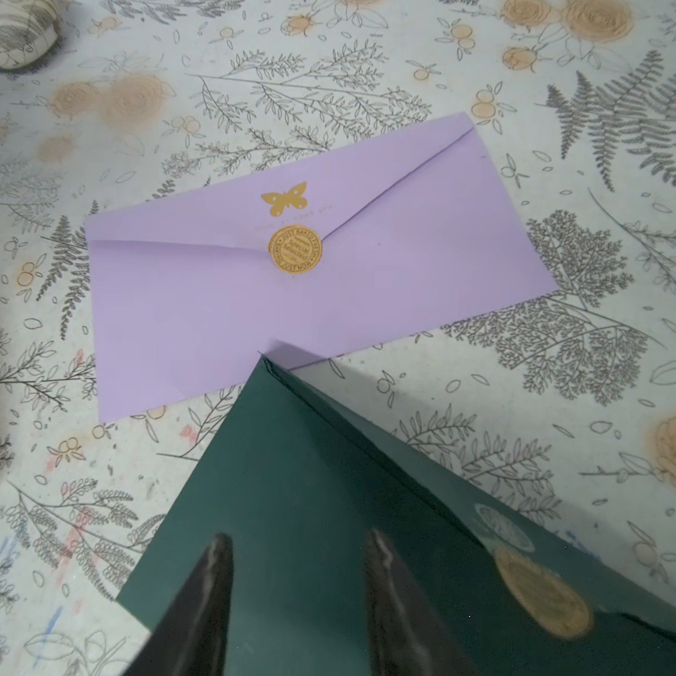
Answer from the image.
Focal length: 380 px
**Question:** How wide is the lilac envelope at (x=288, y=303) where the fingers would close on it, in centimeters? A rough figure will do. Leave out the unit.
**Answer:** 11

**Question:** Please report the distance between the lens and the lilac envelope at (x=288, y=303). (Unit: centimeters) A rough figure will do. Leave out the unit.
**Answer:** 19

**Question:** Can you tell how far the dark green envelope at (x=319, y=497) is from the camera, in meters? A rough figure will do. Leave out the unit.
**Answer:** 0.16

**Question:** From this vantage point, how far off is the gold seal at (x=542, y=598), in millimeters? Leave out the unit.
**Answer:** 98

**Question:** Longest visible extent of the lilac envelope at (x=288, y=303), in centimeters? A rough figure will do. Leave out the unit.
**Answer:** 22

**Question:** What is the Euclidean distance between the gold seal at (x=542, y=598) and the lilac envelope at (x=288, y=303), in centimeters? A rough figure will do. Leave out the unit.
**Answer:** 14

